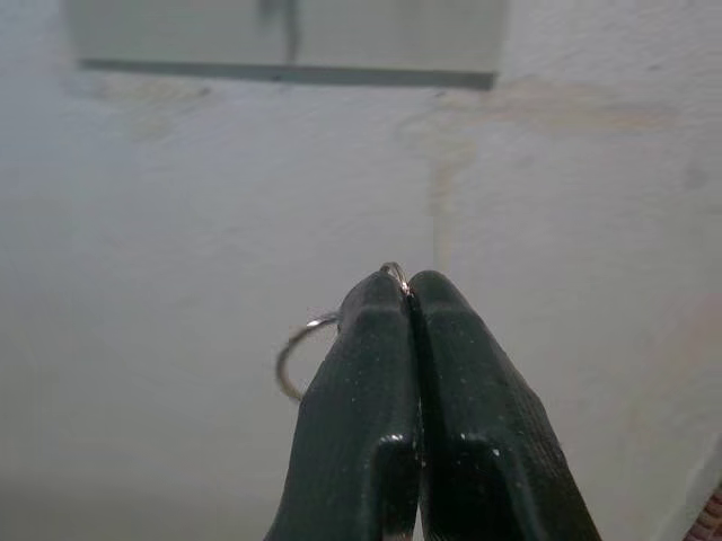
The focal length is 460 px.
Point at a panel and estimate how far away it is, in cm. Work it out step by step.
Position in the image: (279, 36)
Edge pixels: (72, 44), (500, 44)
Span in pixels = 500 - 72 = 428 px
Actual span ≈ 29.3 cm
Distance = focal length * actual span / span in pixels = 460 * 29.3 / 428 = 31.5 cm
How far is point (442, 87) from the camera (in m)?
0.31
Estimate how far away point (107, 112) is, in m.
0.34
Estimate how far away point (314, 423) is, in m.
0.06
